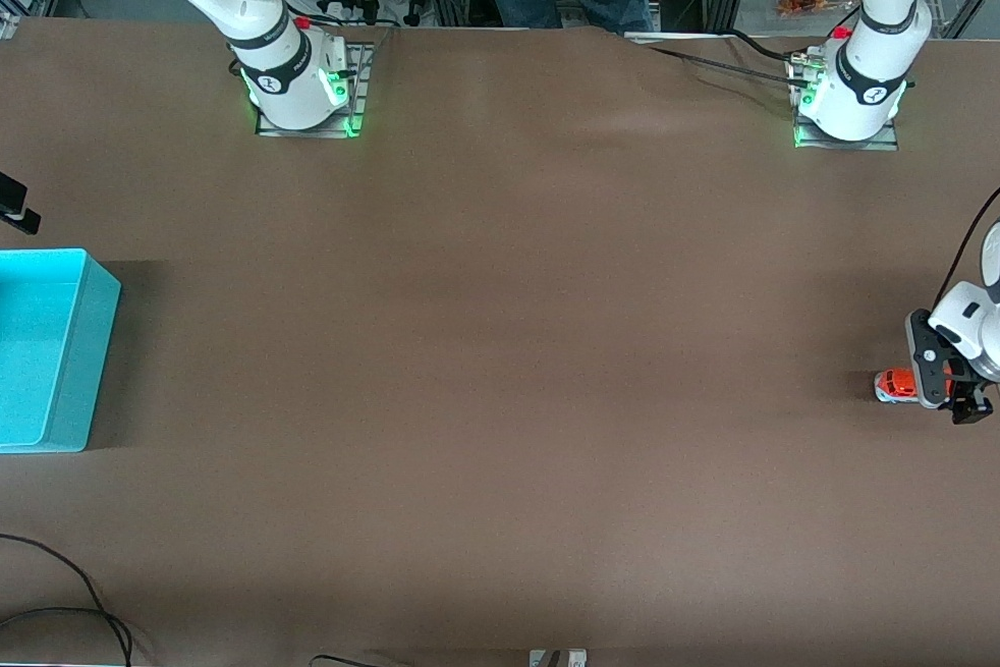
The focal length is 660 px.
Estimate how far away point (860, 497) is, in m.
1.04
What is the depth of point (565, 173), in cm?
121.4
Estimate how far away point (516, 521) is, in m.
1.03
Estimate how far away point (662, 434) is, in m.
1.07
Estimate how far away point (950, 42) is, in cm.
131.5
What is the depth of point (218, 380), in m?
1.09
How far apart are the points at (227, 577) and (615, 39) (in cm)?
115.3
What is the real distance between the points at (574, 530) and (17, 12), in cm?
151.5
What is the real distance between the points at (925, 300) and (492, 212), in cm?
77.1
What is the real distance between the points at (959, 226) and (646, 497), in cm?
75.2
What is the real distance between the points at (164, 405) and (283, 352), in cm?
20.5
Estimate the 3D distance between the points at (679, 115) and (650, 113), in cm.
5.6
